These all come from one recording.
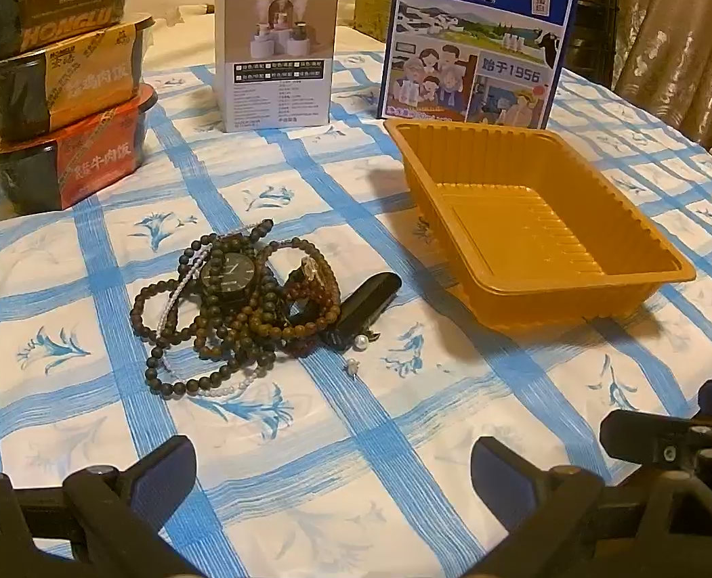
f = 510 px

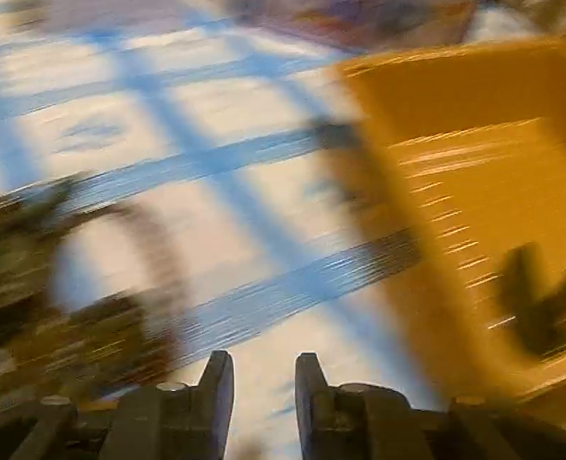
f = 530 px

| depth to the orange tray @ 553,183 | 14.0 inches |
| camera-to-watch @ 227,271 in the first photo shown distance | 14.0 inches |
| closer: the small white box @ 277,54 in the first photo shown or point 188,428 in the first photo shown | Point 188,428 in the first photo shown |
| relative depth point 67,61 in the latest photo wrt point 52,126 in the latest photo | 2.7 inches |
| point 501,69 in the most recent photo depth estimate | 15.0 inches |
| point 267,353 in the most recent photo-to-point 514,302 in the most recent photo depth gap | 1.6 inches |
